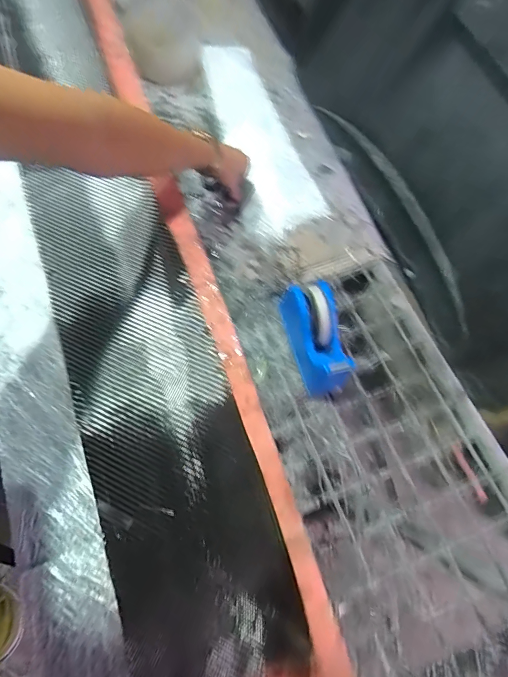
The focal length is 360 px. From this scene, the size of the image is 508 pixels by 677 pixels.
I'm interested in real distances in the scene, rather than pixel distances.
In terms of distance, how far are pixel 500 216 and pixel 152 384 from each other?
114.9 cm

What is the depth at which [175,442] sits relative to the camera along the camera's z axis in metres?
0.426

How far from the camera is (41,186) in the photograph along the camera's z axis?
54.1 centimetres

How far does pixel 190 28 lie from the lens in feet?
2.722

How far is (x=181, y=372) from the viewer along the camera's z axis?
0.447 m

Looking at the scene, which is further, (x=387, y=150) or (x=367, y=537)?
(x=387, y=150)

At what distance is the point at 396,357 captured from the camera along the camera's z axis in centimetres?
59.2

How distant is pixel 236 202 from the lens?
68.1 cm

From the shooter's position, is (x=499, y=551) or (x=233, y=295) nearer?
(x=499, y=551)

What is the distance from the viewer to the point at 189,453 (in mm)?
421

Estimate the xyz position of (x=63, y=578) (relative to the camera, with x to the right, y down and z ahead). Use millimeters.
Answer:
(-203, 255, 387)

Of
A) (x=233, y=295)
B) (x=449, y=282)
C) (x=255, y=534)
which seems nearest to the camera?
(x=255, y=534)

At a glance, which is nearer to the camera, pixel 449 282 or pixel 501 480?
pixel 501 480

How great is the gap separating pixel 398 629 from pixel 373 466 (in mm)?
183

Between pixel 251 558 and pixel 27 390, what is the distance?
1.090ft

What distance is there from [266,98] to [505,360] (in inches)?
40.26

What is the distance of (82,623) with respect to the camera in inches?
14.79

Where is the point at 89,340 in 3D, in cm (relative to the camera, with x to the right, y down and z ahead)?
(-21.4, 0.2, 47.3)

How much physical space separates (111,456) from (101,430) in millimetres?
33

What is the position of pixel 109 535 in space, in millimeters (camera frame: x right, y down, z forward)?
(-158, 216, 398)

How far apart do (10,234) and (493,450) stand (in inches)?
30.28

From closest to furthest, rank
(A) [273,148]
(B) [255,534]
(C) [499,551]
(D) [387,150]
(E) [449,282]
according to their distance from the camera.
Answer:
1. (B) [255,534]
2. (C) [499,551]
3. (A) [273,148]
4. (E) [449,282]
5. (D) [387,150]

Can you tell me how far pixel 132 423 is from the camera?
43.9 cm
